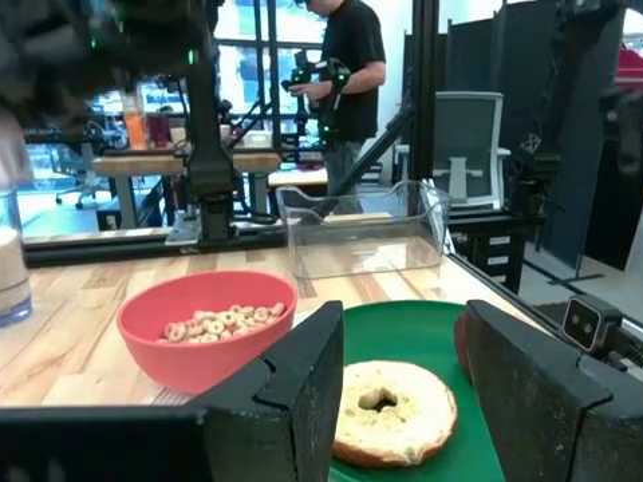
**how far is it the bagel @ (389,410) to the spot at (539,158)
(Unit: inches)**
26.3

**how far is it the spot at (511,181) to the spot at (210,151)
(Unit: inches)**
23.1

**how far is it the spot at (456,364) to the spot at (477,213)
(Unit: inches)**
21.7

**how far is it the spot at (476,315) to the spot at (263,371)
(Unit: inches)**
2.0

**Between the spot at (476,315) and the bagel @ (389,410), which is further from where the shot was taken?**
bagel @ (389,410)

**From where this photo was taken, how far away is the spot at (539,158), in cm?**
79.4

